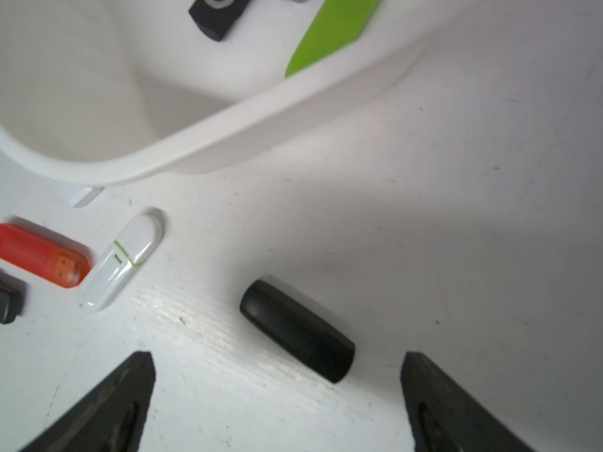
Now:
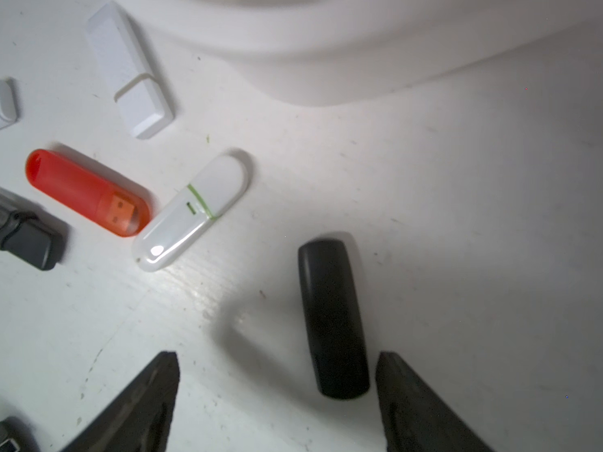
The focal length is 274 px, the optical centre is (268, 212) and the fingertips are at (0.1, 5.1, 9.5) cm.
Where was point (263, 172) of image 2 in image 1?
[173, 223]
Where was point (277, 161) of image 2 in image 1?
[183, 214]
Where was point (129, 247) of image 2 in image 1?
[73, 296]
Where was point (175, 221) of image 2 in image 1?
[107, 270]
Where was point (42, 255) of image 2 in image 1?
[3, 311]
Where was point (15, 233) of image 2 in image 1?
out of view
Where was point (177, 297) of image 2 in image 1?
[117, 332]
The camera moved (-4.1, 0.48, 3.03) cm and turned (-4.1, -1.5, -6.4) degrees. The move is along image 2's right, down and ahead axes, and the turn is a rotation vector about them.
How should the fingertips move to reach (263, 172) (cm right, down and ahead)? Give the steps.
In image 1: (173, 223)
Lens distortion: small
Corrected for the turn = (173, 223) rotated by (4.1, 1.5, 6.4) degrees = (181, 193)
Parallax in x = 181 - 263 = -82 px
Pixels from centre = 181 - 268 = -87 px
Depth = (focal length × move right - pixels from centre × move ahead) / parallax = (274 × (-4.1) - (-87) × 3.03) / (-82) = (-1123.4 - (-263.61)) / (-82) = -859.79 / (-82) = 10.5 cm
Right of the camera = (x - centre x) × depth / focal length = (263 - 268) × 10.5 / 274 = -0.2 cm
Down from the camera = (y - centre y) × depth / focal length = (172 - 212) × 10.5 / 274 = -1.5 cm
Offset = (right, down, depth) - fingertips = (-0.2, -1.5, 10.5) - (0.1, 5.1, 9.5) = (-0.3, -6.6, 1.0) cm
Between the fingers? no
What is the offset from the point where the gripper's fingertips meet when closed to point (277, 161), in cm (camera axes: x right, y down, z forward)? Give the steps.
In image 1: (183, 214)
Lens distortion: small
Corrected for the turn = (183, 214) rotated by (4.1, 1.5, 6.4) degrees = (192, 185)
Parallax in x = 192 - 277 = -85 px
Pixels from centre = 192 - 268 = -76 px
Depth = (focal length × move right - pixels from centre × move ahead) / parallax = (274 × (-4.1) - (-76) × 3.03) / (-85) = (-1123.4 - (-230.28)) / (-85) = -893.12 / (-85) = 10.5 cm
Right of the camera ≈ 0.3 cm
Down from the camera ≈ -1.8 cm
Offset = (right, down, depth) - fingertips = (0.3, -1.8, 10.5) - (0.1, 5.1, 9.5) = (0.2, -6.9, 1.0) cm
Between the fingers? no
